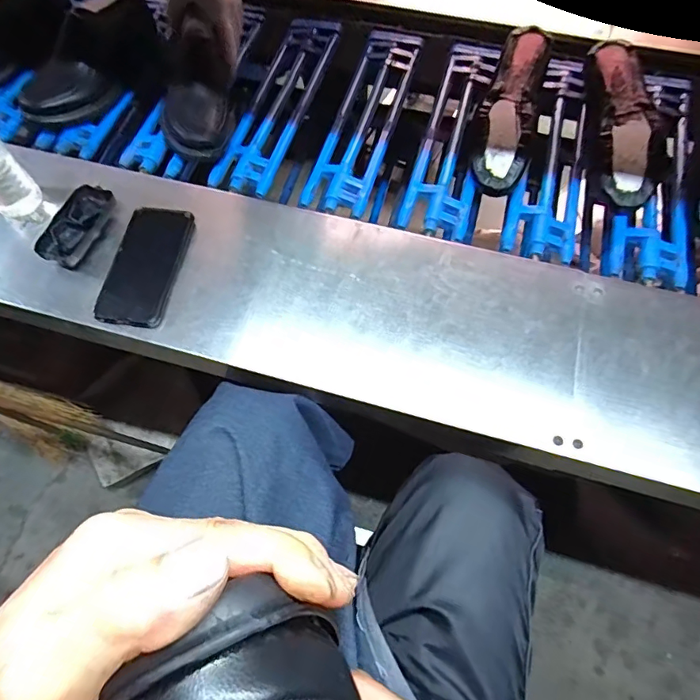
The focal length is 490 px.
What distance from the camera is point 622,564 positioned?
3.987 ft

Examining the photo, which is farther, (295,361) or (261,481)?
(295,361)

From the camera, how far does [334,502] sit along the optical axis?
493 millimetres

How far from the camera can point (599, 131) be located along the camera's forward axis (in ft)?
2.211

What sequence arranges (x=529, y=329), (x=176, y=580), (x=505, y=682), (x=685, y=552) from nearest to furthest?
(x=176, y=580), (x=505, y=682), (x=529, y=329), (x=685, y=552)

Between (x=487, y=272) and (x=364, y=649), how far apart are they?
421 millimetres

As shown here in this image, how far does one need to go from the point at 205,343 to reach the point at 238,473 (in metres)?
0.182

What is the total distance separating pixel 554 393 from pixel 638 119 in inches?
16.27

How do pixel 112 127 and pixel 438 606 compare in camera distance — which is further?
pixel 112 127

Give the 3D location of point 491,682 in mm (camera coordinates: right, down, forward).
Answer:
(112, 264, 389)

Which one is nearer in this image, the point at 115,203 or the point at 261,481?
the point at 261,481

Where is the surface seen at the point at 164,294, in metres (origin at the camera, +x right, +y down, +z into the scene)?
(-0.221, -0.066, 0.575)

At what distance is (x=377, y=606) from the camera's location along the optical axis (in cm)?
44.6

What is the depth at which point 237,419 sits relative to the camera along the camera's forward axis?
468 mm

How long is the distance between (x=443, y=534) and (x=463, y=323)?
9.35 inches

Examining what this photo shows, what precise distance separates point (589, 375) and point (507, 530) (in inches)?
8.04

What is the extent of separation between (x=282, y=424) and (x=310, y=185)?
39.1cm

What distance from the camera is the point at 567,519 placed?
120.9cm

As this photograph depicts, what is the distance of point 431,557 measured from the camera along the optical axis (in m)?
0.424

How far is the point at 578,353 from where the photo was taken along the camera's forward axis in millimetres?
546

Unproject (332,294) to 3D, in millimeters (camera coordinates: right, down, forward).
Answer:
(-21, -66, 580)

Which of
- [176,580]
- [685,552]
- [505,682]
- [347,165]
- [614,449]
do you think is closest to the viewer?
[176,580]

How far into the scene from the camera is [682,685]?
1119 mm
